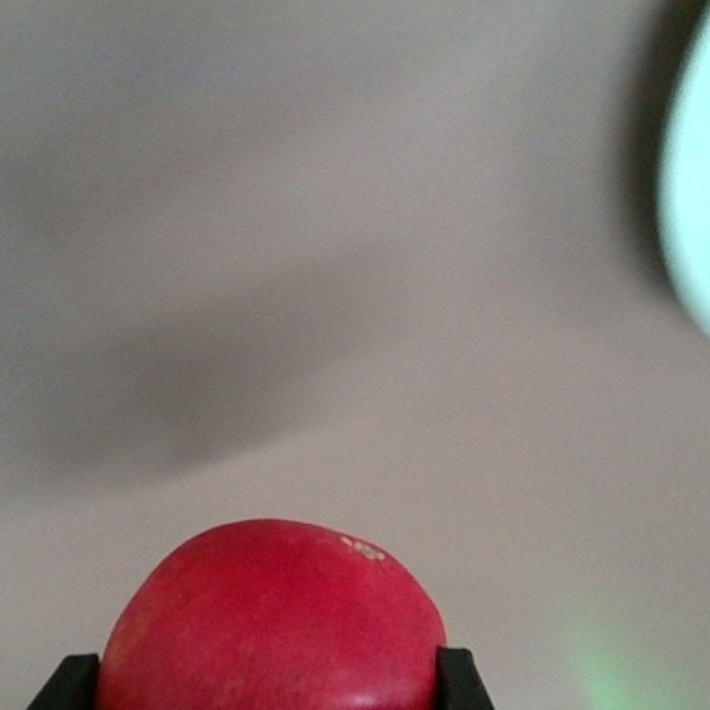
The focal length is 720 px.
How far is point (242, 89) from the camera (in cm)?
22.7
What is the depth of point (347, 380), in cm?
30.6
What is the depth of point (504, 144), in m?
0.244
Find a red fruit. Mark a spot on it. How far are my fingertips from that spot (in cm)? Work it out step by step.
Where the fingertips would meet: at (267, 675), depth ≈ 16.4 cm
Red fruit: at (266, 688), depth ≈ 12.2 cm
Forward = object depth - fingertip depth = 12.2 - 16.4 = -4.2 cm
Right of the fingertips ≈ 0.3 cm
Down from the fingertips ≈ -1.3 cm
Straight-line distance = sqrt(forward^2 + right^2 + down^2) = sqrt((-4.2)^2 + 0.3^2 + (-1.3)^2) = 4.4 cm
